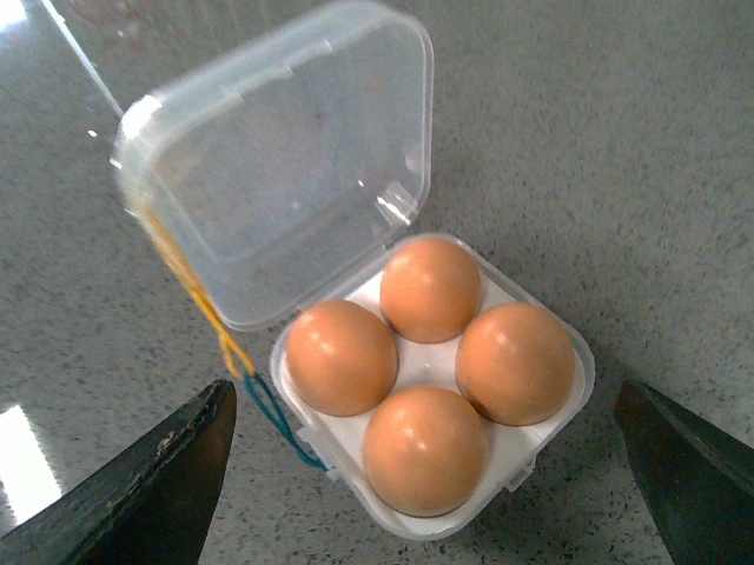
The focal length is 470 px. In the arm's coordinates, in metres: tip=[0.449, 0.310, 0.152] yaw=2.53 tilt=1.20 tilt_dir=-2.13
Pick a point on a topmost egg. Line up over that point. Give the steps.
Topmost egg: at (430, 288)
Where the gripper would land: (425, 468)
Error right in the picture: about 0.005 m
Error up in the picture: about 0.064 m
Picture right, in the arm's axes = (cos(yaw), sin(yaw)) = (cos(2.53), sin(2.53)) = (-0.819, 0.574)
Picture up, in the arm's axes = (-sin(yaw), cos(yaw)) = (-0.574, -0.819)
Move = error right * picture right + error up * picture up = 0.005 * (-0.819, 0.574) + 0.064 * (-0.574, -0.819) = (-0.041, -0.050) m
New position = tip + move = (0.449, 0.310) + (-0.041, -0.050) = (0.408, 0.260) m
Length of the move = sqrt((-0.041)^2 + (-0.050)^2) = 0.065 m
Already lined up (within 0.02 m)? 0.065 >= 0.02, so no
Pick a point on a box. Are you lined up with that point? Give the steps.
Box: at (233, 134)
Where the gripper would land: (425, 468)
Error right in the picture: about -0.054 m
Error up in the picture: about 0.087 m
Picture right, in the arm's axes = (cos(yaw), sin(yaw)) = (cos(2.53), sin(2.53)) = (-0.819, 0.574)
Picture up, in the arm's axes = (-sin(yaw), cos(yaw)) = (-0.574, -0.819)
Move = error right * picture right + error up * picture up = -0.054 * (-0.819, 0.574) + 0.087 * (-0.574, -0.819) = (-0.006, -0.102) m
New position = tip + move = (0.449, 0.310) + (-0.006, -0.102) = (0.443, 0.208) m
Length of the move = sqrt((-0.006)^2 + (-0.102)^2) = 0.102 m
Lined up (within 0.02 m)? 0.102 >= 0.02, so no
